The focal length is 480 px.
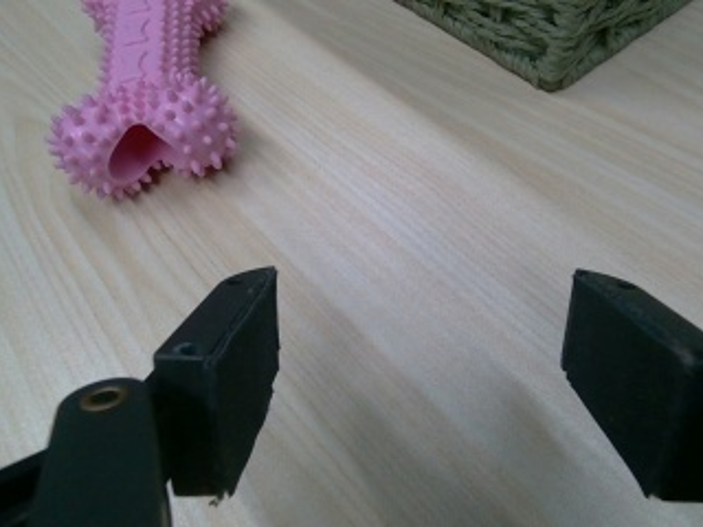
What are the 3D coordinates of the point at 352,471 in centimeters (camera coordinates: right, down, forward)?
(0.0, 5.0, 11.6)

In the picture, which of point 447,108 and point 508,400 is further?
point 447,108

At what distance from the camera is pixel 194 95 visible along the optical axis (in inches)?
5.97

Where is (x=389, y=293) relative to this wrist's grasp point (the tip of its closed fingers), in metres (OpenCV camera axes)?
(-0.003, 0.002, 0.028)

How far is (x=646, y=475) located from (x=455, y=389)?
5.6cm

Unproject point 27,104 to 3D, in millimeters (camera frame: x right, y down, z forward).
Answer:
(-136, -67, 206)

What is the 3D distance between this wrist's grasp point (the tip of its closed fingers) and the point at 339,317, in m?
0.032

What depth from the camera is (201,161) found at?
6.14 inches

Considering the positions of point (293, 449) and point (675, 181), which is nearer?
point (293, 449)

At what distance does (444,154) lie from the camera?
164 millimetres

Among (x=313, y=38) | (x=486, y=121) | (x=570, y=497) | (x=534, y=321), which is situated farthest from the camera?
(x=313, y=38)

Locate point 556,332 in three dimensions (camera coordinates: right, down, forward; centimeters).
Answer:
(5.6, 1.9, 12.7)

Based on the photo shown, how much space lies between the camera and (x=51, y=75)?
8.46 inches

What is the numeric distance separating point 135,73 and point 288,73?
0.196ft

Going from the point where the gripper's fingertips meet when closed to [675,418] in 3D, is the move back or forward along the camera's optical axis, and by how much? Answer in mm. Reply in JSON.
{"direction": "back", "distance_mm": 48}

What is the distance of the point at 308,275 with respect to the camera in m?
0.146

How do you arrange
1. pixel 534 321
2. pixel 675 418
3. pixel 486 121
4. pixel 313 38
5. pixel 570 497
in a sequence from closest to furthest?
pixel 675 418 → pixel 570 497 → pixel 534 321 → pixel 486 121 → pixel 313 38

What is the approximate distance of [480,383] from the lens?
0.403ft

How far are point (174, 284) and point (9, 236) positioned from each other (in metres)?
0.067

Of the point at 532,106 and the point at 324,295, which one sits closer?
the point at 324,295

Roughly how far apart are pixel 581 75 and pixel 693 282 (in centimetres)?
8.9

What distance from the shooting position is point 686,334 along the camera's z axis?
0.217 ft

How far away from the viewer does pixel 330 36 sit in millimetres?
207

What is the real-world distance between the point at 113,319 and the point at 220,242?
0.039 meters

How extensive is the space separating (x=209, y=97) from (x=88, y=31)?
122 millimetres

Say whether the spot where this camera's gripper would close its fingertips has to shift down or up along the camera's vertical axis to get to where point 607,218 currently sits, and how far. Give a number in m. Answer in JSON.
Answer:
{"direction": "up", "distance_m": 0.020}

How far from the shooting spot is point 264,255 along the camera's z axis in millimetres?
152
